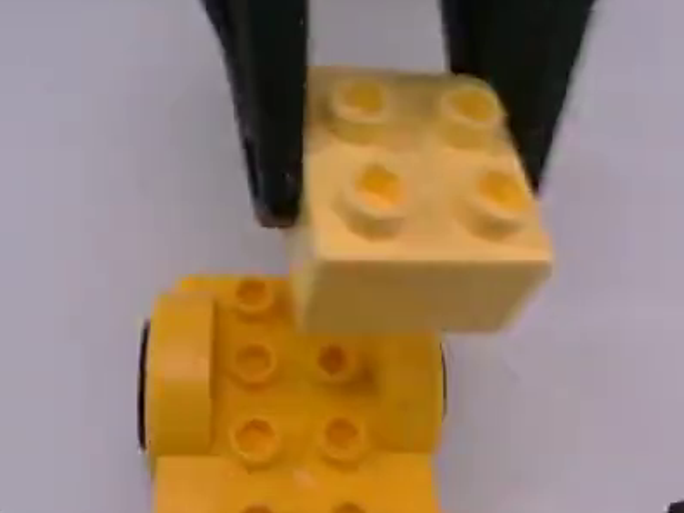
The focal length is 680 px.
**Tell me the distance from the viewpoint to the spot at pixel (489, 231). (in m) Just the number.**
0.089

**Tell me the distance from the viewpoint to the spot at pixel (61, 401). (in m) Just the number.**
0.146

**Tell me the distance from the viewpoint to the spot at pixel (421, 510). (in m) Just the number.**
0.119

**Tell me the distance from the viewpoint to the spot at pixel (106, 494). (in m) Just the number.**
0.135

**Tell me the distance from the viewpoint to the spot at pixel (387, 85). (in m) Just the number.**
0.099

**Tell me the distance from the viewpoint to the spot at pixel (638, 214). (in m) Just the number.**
0.211

